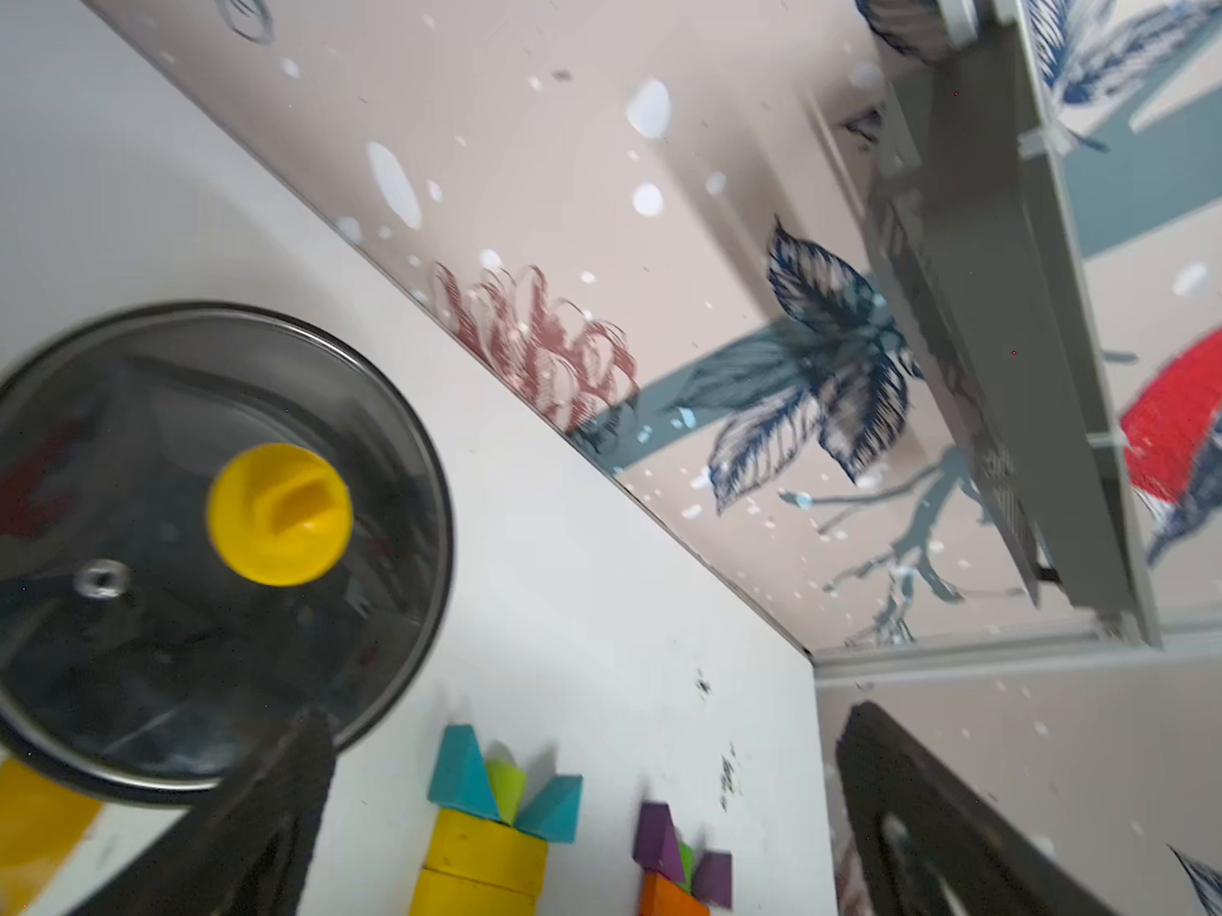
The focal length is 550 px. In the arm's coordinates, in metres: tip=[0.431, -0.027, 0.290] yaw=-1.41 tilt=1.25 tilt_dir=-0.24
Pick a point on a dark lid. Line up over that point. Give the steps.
Dark lid: pixel (126, 661)
Where the gripper would land: (106, 777)
Error right in the picture ≈ -0.038 m (as if seen from straight overhead; perspective puts the point's pixel right of the landing spot)
Error up in the picture ≈ 0.023 m
Picture right, in the arm's axes = (cos(yaw), sin(yaw)) = (cos(-1.41), sin(-1.41)) = (0.160, -0.987)
Picture up, in the arm's axes = (-sin(yaw), cos(yaw)) = (0.987, 0.160)
Move = error right * picture right + error up * picture up = -0.038 * (0.160, -0.987) + 0.023 * (0.987, 0.160) = (0.017, 0.041) m
New position = tip + move = (0.431, -0.027) + (0.017, 0.041) = (0.448, 0.014) m
Distance to move = sqrt(0.017^2 + 0.041^2) = 0.044 m
Lined up before moving (within 0.02 m)? 0.044 >= 0.02, so no
